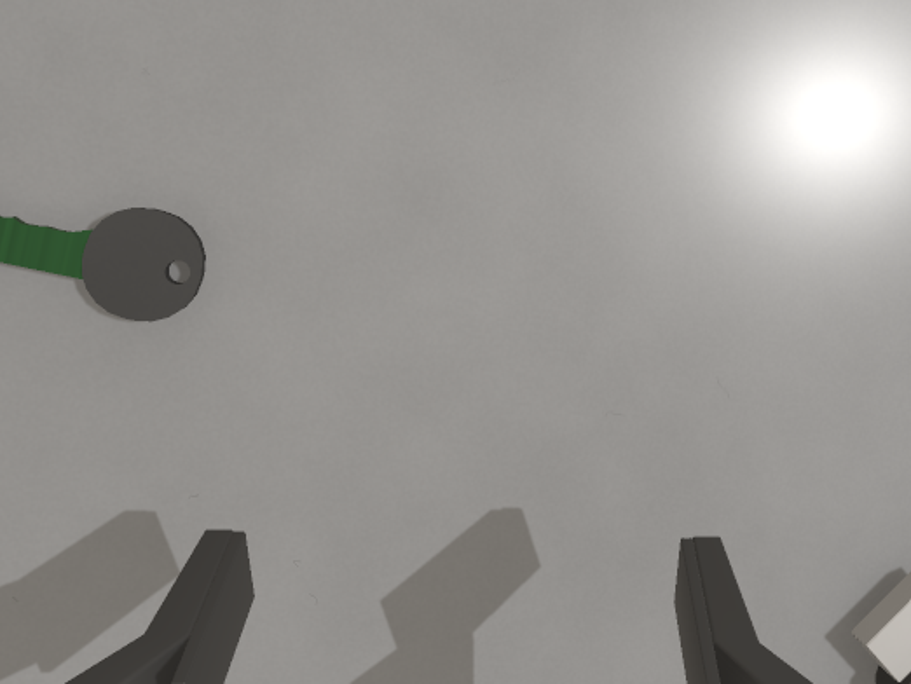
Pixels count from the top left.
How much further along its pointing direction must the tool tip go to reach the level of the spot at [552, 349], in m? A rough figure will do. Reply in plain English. The axial distance from the jaws to the spot at [552, 349] is 0.04 m.
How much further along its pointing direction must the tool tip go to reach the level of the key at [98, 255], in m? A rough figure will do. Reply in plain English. The axial distance from the jaws to the key at [98, 255] is 0.03 m.
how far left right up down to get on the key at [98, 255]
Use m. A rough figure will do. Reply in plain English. The horizontal and vertical correction to target the key at [98, 255] is 0.06 m to the left and 0.04 m up.
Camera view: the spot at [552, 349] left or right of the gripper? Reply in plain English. From the hand's current position, the spot at [552, 349] is to the right.
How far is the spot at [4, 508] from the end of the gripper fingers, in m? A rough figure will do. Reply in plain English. Measured from the fingertips, the spot at [4, 508] is 0.08 m away.
